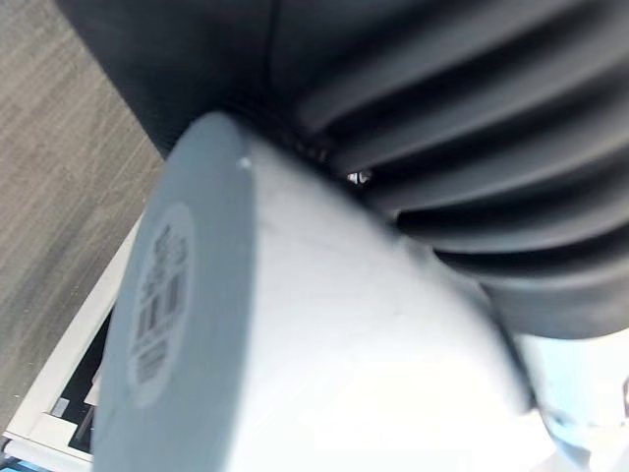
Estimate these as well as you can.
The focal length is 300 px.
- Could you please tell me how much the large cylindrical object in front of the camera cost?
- I'm sorry, but the photo doesn't show how much it cost.
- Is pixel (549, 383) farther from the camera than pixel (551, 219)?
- Yes
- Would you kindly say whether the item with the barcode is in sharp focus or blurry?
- It's blurry.
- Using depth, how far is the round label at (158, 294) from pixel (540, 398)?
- 9.9 centimeters or so.
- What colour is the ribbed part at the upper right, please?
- The ribbed part is black or dark grey.
